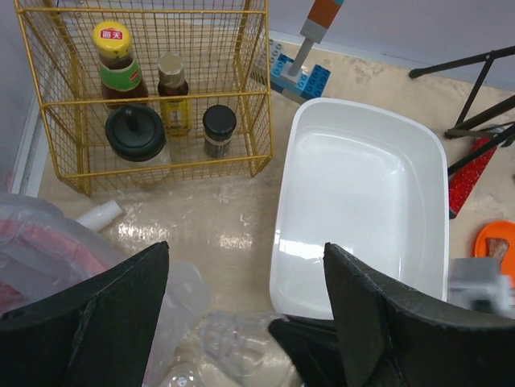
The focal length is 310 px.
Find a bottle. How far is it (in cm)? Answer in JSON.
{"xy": [121, 72], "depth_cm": 31.6}
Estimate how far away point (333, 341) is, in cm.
23.5
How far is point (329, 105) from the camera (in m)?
0.503
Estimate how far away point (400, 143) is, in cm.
56.2
